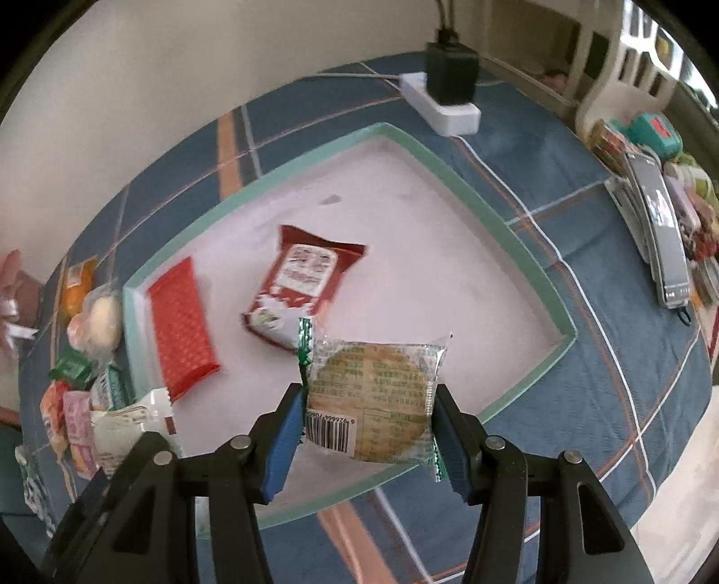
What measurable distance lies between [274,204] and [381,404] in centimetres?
20.7

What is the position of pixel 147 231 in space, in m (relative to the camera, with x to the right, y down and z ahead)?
(-0.276, -0.105, 0.262)

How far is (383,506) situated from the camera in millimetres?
146

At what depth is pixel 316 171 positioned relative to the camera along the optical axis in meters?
0.23

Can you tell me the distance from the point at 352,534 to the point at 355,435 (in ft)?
0.34

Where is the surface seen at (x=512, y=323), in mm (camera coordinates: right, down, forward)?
(102, 7, 171)

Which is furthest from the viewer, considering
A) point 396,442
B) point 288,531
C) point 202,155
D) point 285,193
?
point 202,155

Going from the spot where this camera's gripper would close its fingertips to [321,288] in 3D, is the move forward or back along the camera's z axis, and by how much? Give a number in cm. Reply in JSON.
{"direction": "forward", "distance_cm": 4.6}

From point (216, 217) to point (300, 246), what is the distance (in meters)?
0.11

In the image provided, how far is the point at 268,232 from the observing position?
219 millimetres

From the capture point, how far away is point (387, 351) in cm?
10.6

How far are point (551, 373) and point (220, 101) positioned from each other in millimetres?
560

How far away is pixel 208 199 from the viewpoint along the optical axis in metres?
0.26

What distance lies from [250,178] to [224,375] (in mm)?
205

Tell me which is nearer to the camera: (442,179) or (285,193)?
(442,179)

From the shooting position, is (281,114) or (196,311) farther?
(281,114)

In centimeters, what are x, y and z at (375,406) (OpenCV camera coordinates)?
(0.5, 3.5, 10.2)

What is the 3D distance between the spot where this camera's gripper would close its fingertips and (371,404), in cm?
2.7

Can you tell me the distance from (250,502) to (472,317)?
165 mm

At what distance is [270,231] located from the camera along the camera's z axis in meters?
0.22

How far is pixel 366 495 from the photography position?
149mm

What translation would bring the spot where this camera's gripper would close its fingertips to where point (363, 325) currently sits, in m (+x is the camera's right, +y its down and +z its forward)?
(-0.001, -0.029, 0.054)

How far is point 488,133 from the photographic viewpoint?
0.787 ft

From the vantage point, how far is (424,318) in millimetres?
180

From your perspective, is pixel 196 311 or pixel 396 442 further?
pixel 196 311

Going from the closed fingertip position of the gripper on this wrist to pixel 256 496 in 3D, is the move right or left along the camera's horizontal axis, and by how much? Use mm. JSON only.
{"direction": "left", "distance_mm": 30}

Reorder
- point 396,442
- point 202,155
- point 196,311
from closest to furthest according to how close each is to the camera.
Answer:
point 396,442 < point 196,311 < point 202,155
